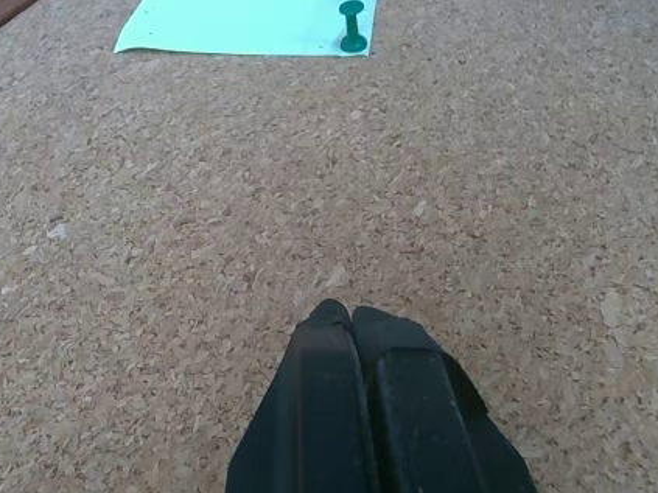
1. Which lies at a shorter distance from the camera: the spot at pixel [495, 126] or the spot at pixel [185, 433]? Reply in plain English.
Looking at the spot at pixel [495, 126] and the spot at pixel [185, 433], what sits nearer the lens is the spot at pixel [185, 433].
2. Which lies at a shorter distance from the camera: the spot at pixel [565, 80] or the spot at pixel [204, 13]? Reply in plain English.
Looking at the spot at pixel [565, 80] and the spot at pixel [204, 13], what sits nearer the lens is the spot at pixel [565, 80].
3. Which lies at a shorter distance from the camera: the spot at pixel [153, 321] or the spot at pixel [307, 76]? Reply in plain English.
Looking at the spot at pixel [153, 321] and the spot at pixel [307, 76], what sits nearer the lens is the spot at pixel [153, 321].
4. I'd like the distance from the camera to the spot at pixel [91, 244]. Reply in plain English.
The depth at the spot at pixel [91, 244] is 13.0 cm.
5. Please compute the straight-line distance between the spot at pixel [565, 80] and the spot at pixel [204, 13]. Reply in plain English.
The straight-line distance between the spot at pixel [565, 80] and the spot at pixel [204, 13] is 11.3 cm.
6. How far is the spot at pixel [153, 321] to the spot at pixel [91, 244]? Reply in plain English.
Taking depth into account, the spot at pixel [153, 321] and the spot at pixel [91, 244] are 2.7 cm apart.
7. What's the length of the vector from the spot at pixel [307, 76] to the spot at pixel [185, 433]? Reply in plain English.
The actual distance between the spot at pixel [307, 76] and the spot at pixel [185, 433] is close to 10.7 cm.
